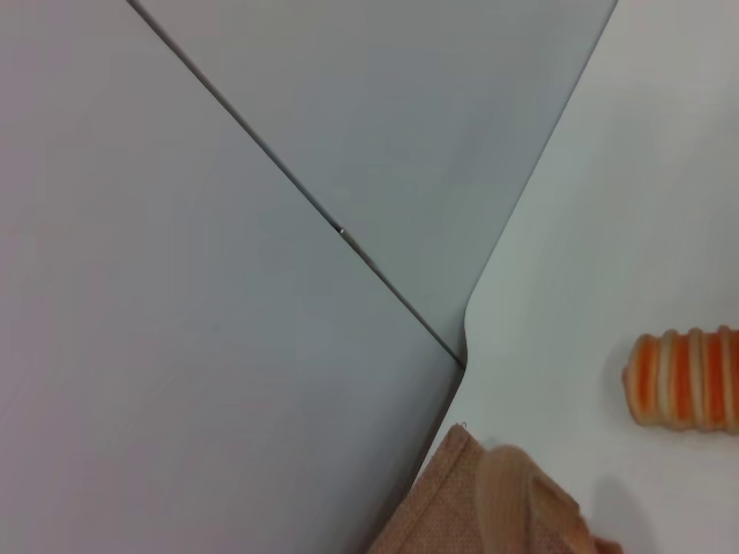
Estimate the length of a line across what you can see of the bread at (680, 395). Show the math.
Real size ≈ 5.1 cm
Edges: (680, 334), (680, 429)
Size in the image = 429 - 334 = 95 px
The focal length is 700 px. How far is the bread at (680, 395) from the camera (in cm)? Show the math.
Distance from the camera = focal length * real size / size in the image = 700 * 5.1 / 95 = 37.6 cm
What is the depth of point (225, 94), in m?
0.326
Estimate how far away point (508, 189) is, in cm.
53.1
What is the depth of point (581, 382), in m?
0.447
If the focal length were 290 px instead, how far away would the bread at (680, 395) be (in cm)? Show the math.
Distance from the camera = focal length * real size / size in the image = 290 * 5.1 / 95 = 15.6 cm
